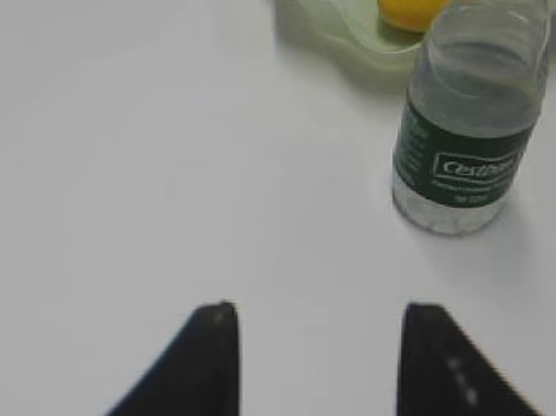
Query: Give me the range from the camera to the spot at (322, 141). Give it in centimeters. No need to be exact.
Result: around 48 centimeters
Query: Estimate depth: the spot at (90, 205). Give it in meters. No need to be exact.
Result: around 0.44 meters
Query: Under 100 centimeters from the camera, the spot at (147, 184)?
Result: yes
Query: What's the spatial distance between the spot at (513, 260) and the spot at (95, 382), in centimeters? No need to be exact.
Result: around 21 centimeters
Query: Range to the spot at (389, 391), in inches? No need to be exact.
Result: around 15 inches
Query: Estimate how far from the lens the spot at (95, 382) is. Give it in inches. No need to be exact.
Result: around 15 inches
